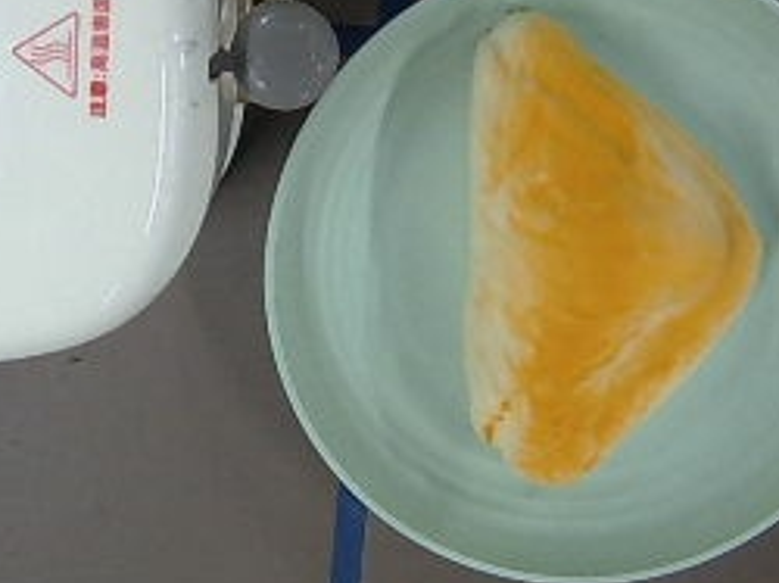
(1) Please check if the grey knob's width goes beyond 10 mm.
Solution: yes
